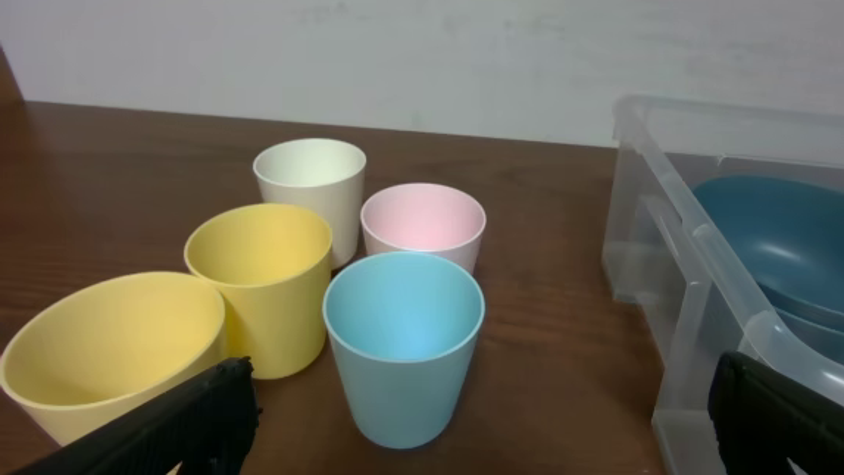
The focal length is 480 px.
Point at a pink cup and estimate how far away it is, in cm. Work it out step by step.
Position in the image: (419, 216)
Edges: (362, 212), (481, 233)
Span in pixels = √((481 - 362)² + (233 - 212)²) = 121 px
Physical span ≈ 8.5 cm
Distance from the camera = focal length · physical span / span in pixels = 480 · 8.5 / 121 = 33.7 cm
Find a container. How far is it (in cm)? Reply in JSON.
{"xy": [703, 130], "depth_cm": 36.3}
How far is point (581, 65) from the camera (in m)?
0.55
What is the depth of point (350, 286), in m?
0.25
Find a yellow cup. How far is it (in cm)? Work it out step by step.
Position in the image: (256, 252)
Edges: (240, 208), (313, 359)
Span in pixels = √((313 - 240)² + (359 - 208)²) = 168 px
Physical span ≈ 10.6 cm
Distance from the camera = focal length · physical span / span in pixels = 480 · 10.6 / 168 = 30.3 cm
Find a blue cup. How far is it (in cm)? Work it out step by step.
Position in the image: (403, 299)
Edges: (365, 436), (420, 252)
Span in pixels = √((420 - 365)² + (436 - 252)²) = 192 px
Physical span ≈ 10.1 cm
Distance from the camera = focal length · physical span / span in pixels = 480 · 10.1 / 192 = 25.2 cm
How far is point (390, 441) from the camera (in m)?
0.25
